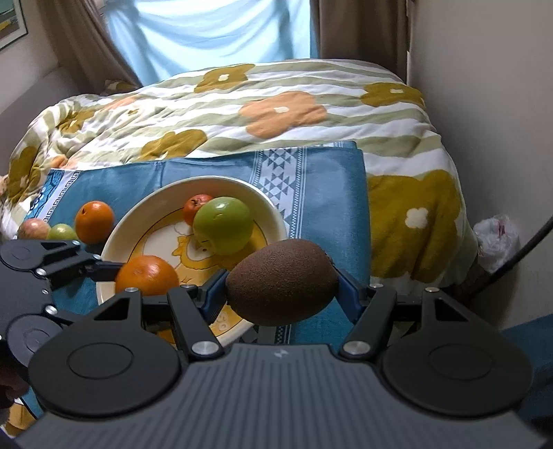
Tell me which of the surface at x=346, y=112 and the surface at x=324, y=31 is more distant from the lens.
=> The surface at x=324, y=31.
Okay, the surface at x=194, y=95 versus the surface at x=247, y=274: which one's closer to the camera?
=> The surface at x=247, y=274.
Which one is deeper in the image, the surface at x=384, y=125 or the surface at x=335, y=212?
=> The surface at x=384, y=125.
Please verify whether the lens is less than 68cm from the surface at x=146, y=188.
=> Yes.
